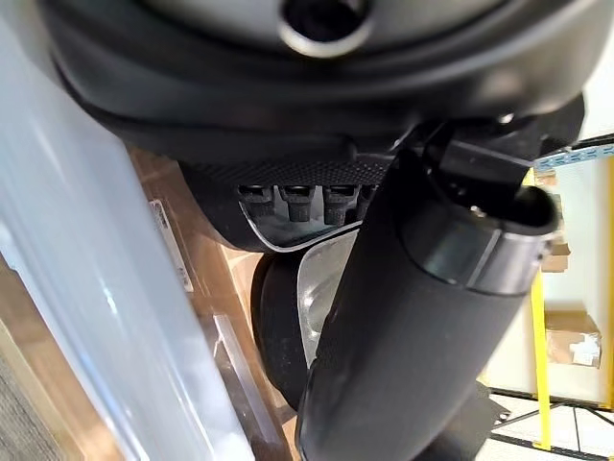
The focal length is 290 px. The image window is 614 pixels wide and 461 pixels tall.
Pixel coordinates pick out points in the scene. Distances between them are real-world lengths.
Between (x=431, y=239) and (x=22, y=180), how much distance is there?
176 millimetres

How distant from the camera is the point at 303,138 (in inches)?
2.55

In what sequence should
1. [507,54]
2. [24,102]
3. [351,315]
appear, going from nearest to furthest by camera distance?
1. [507,54]
2. [351,315]
3. [24,102]

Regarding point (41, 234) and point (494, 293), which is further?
point (41, 234)

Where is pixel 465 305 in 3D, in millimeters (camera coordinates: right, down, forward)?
(31, 13, 64)

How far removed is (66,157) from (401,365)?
0.550 ft

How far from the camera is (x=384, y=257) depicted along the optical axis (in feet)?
0.225

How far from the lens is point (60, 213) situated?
0.137 meters

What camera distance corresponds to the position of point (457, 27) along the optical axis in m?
0.046

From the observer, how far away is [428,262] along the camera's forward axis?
0.062 m

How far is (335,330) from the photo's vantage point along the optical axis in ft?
0.277

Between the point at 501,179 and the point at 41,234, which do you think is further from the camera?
the point at 41,234

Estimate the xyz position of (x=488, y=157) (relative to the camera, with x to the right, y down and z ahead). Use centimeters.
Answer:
(3.5, -1.8, 6.1)

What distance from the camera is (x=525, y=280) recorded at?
0.207ft

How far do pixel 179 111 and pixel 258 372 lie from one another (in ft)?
0.761

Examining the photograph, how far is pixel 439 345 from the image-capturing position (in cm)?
6.9

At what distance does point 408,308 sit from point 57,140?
166 millimetres

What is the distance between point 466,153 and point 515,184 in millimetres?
14

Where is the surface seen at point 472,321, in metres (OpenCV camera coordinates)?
(0.033, 0.017, 0.065)

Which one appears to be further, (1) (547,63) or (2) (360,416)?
(2) (360,416)

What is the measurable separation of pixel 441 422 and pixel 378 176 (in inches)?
2.99

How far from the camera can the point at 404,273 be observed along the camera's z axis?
6.5 cm

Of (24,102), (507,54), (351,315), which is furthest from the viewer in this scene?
(24,102)
